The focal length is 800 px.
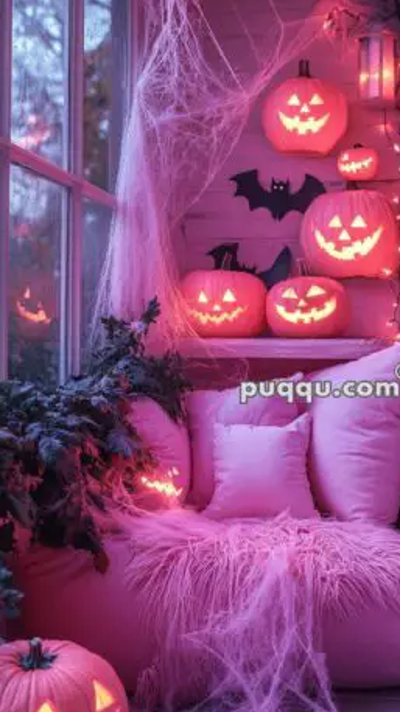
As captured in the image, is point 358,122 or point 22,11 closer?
point 22,11

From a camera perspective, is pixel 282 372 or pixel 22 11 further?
pixel 282 372

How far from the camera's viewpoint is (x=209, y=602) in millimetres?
1840

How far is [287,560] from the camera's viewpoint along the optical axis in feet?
6.16

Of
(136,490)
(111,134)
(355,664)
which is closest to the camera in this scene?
(355,664)

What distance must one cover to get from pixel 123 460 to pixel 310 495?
615 millimetres

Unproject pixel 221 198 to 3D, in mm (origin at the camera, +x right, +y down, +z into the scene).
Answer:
(86, -626, 3182)

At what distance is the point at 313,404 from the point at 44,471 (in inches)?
43.9

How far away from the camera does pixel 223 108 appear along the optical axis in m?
2.85

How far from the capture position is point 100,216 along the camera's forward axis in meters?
2.69

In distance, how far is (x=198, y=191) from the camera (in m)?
3.17

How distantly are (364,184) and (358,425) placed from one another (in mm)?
1069

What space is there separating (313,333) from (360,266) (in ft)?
0.97

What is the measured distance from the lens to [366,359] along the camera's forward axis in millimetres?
2555

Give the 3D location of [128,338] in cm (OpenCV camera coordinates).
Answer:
(-22, -6, 251)

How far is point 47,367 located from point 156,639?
33.3 inches

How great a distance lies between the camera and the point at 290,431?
2.46 meters

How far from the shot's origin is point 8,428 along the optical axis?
1.66 meters

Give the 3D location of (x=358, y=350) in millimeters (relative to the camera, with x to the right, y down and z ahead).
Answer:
(559, -19, 2828)

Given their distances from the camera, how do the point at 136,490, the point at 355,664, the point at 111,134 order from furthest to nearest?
1. the point at 111,134
2. the point at 136,490
3. the point at 355,664

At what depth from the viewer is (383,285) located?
3.04 meters

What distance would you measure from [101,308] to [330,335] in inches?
33.0

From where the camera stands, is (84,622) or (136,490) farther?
(136,490)
